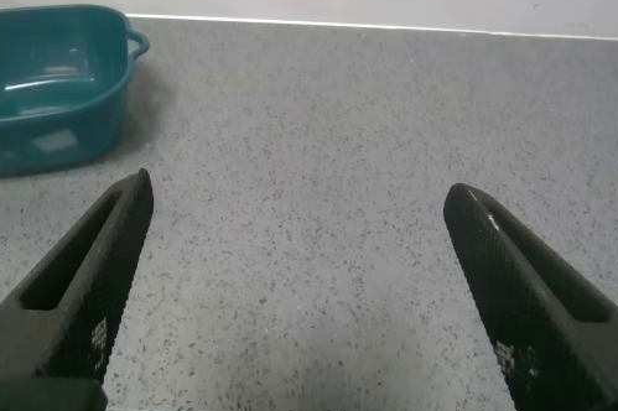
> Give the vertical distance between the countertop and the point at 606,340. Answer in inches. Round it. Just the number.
8
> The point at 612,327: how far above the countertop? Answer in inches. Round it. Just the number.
8
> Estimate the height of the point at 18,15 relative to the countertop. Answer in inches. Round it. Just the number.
3
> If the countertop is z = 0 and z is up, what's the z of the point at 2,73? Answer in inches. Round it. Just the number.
1
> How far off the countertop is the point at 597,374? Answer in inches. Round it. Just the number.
8
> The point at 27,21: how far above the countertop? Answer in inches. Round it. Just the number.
3
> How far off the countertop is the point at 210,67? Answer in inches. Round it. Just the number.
0
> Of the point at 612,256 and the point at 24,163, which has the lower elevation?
point at 612,256
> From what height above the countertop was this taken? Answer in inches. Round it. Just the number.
10
